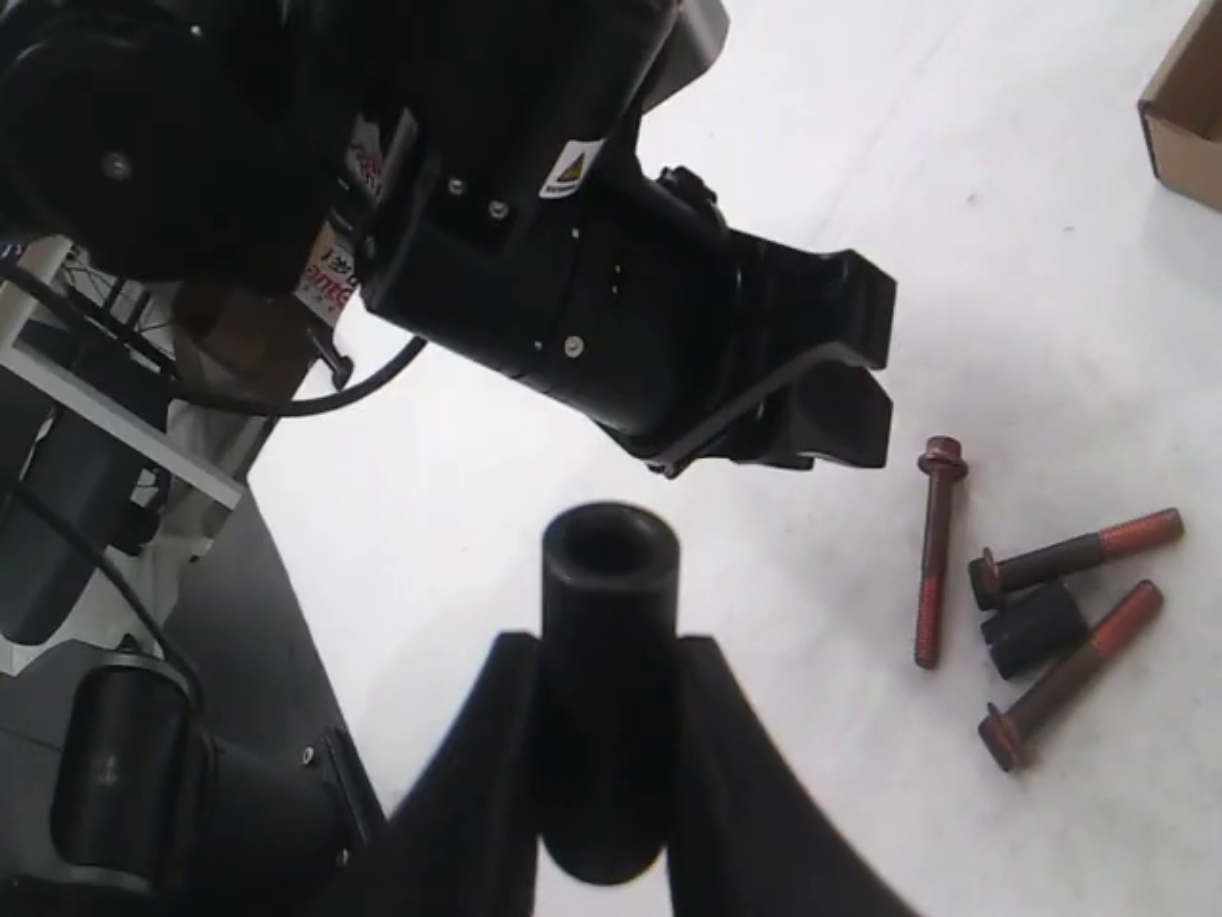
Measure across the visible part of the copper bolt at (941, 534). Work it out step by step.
Physical size ≈ 8.5 cm
Opposite edges: (939, 660), (943, 436)
Apparent size = √((943 − 939)² + (660 − 436)²) = 224 px
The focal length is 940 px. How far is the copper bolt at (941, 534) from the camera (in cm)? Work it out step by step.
Distance from the camera = focal length × physical size ÷ apparent size = 940 × 8.5 ÷ 224 = 35.7 cm
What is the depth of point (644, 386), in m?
0.250
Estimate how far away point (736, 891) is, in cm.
7.6
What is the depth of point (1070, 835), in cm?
30.1
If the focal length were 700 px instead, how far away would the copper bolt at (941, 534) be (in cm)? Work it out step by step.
Distance from the camera = focal length × physical size ÷ apparent size = 700 × 8.5 ÷ 224 = 26.6 cm
